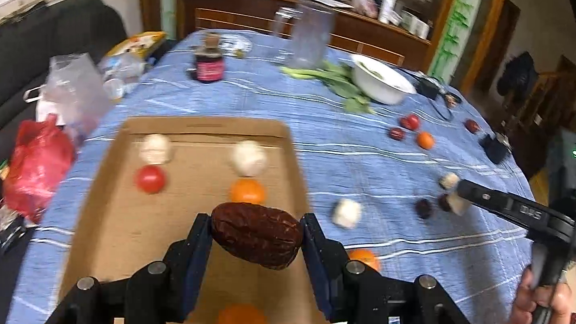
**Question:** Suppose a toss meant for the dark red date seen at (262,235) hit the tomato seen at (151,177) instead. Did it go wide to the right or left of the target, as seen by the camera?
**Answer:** Left.

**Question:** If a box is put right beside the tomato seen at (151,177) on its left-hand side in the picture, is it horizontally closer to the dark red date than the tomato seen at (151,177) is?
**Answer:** No.

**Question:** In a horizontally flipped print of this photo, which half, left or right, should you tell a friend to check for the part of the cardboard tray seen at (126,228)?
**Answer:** Right.

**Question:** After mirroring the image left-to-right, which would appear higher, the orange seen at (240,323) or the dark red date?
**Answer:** The dark red date.

